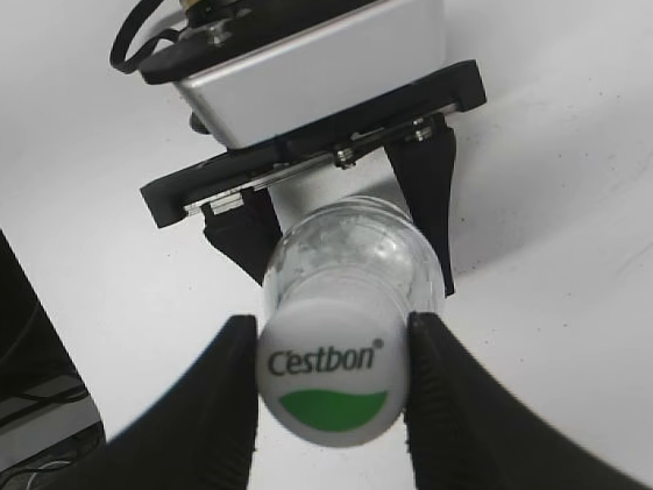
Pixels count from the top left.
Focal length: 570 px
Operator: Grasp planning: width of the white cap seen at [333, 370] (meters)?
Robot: 0.029
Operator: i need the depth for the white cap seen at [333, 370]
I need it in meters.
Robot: 0.106
